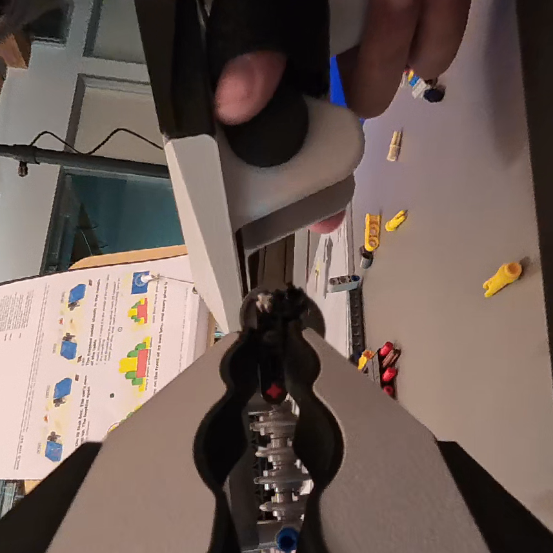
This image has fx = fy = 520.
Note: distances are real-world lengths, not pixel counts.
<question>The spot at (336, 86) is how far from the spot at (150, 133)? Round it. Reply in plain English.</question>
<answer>My estimate is 202 in.</answer>
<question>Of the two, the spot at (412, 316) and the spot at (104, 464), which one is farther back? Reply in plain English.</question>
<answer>Farther: the spot at (412, 316)</answer>
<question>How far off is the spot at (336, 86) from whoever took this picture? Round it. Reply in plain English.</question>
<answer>Approximately 16 in.</answer>
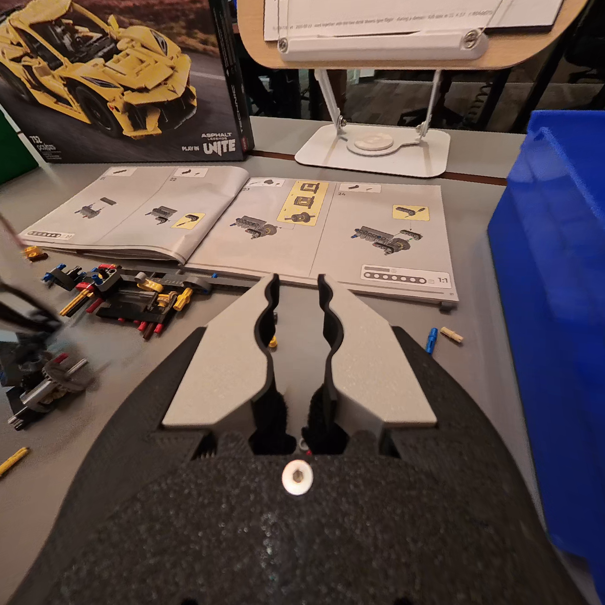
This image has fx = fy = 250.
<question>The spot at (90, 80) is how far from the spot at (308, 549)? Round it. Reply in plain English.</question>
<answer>My estimate is 22 in.</answer>
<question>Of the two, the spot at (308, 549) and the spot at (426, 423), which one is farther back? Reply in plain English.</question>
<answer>Farther: the spot at (426, 423)</answer>
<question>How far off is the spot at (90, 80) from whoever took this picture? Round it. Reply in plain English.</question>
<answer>Approximately 14 in.</answer>
